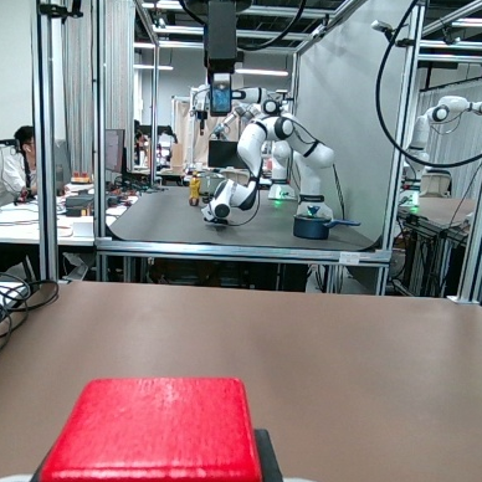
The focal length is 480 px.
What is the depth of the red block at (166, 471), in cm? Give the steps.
Actual size ≈ 4.7 cm
Opposite edges: (41, 471), (259, 471)
Size in the image = 259 - 41 = 218 px
Distance = focal length × actual size / size in the image = 480 × 4.7 / 218 = 10.3 cm
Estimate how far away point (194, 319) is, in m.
1.13
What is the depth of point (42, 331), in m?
1.03
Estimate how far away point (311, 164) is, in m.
2.44
